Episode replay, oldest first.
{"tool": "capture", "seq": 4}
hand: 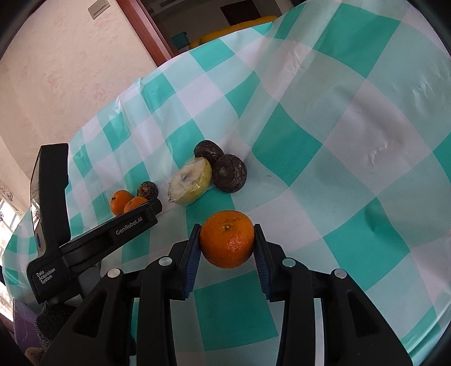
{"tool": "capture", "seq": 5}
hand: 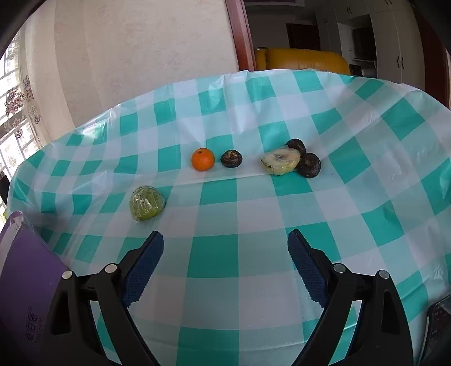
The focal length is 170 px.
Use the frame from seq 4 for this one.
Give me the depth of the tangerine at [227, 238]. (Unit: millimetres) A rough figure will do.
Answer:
97
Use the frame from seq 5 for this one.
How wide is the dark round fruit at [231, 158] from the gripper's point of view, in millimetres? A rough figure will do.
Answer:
40
